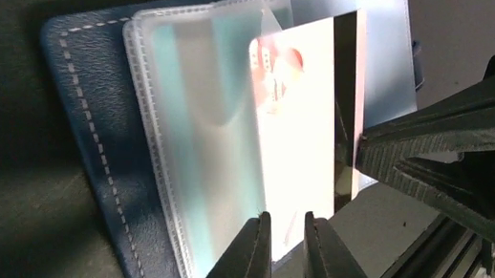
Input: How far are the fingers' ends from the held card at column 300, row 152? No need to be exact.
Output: Approximately 4 cm.
